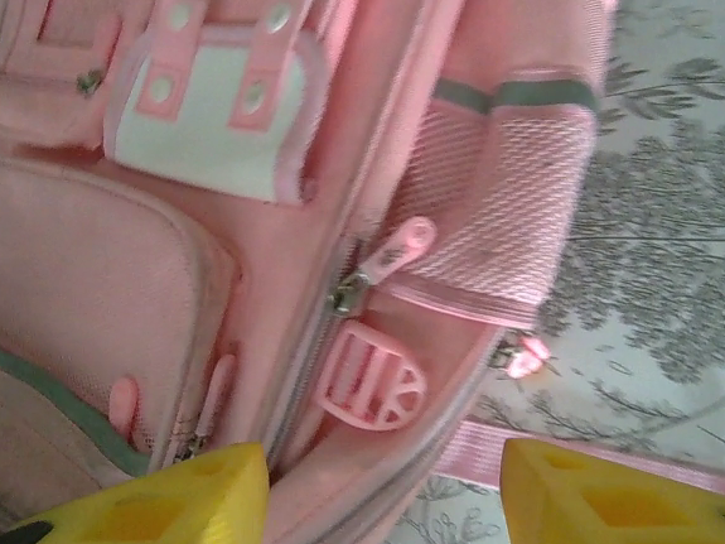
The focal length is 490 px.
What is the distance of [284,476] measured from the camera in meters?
0.18

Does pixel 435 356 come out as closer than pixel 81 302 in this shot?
Yes

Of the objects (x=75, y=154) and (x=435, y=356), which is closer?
(x=435, y=356)

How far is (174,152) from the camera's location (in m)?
0.21

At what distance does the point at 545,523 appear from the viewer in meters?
0.07

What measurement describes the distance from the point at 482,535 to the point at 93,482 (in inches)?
6.25

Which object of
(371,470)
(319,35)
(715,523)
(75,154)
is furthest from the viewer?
(75,154)

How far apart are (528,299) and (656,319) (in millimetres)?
68

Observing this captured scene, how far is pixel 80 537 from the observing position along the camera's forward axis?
62 mm

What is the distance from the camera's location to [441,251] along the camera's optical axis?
17.1 centimetres

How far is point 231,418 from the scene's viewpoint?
0.597ft

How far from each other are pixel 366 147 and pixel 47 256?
0.16 meters

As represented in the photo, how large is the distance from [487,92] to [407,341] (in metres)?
0.10

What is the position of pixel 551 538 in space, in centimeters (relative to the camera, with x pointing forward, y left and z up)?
(6.8, -2.7, -3.8)

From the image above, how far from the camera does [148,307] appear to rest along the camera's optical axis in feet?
0.63

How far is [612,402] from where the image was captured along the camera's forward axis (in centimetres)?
19.4

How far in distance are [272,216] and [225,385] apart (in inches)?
2.61

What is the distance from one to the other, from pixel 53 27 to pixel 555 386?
33.9cm

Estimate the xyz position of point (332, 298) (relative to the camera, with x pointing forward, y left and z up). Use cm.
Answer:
(17.5, 1.1, -0.9)

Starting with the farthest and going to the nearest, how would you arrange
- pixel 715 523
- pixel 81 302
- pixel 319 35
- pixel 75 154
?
1. pixel 75 154
2. pixel 81 302
3. pixel 319 35
4. pixel 715 523

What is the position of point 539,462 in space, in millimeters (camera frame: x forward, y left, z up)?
(77, -28, -30)

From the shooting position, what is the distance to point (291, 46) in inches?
7.36
